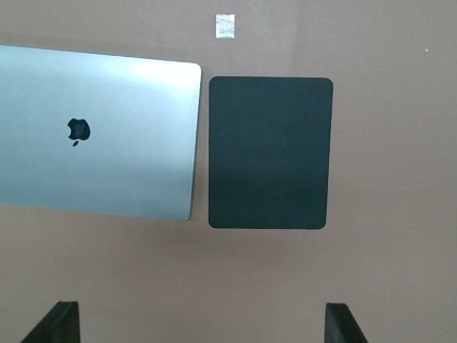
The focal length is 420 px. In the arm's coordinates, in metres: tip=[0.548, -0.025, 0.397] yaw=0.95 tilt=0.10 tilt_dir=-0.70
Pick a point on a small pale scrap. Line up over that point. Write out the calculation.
Small pale scrap: pixel (224, 20)
Going straight down, the gripper lands at: (223, 146)
Gap right in the image ≈ 0.005 m
Gap up in the image ≈ 0.163 m
Image right, in the arm's axes = (cos(yaw), sin(yaw)) = (cos(0.95), sin(0.95)) = (0.582, 0.813)
Image up, in the arm's axes = (-sin(yaw), cos(yaw)) = (-0.813, 0.582)
Move = gap right × image right + gap up × image up = 0.005 × (0.582, 0.813) + 0.163 × (-0.813, 0.582) = (-0.130, 0.099) m
Goal = tip + move = (0.548, -0.025) + (-0.130, 0.099) = (0.418, 0.074) m
Length of the move = √((-0.130)² + 0.099²) = 0.163 m
Lined up already (within 0.02 m)? 0.163 ≥ 0.02, so no
